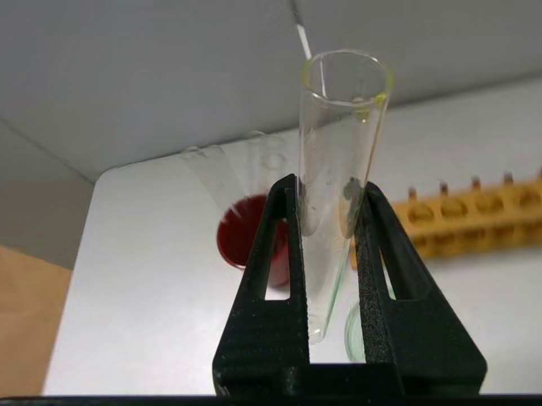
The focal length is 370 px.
Of the two, the point at x=65, y=266 and the red cup @ x=239, y=236, the one nearest the camera is the red cup @ x=239, y=236.
Looking through the camera, the point at x=523, y=224 is about 35.1 centimetres away.
The estimated depth of the point at x=230, y=259 from the camera is 36.8 centimetres.
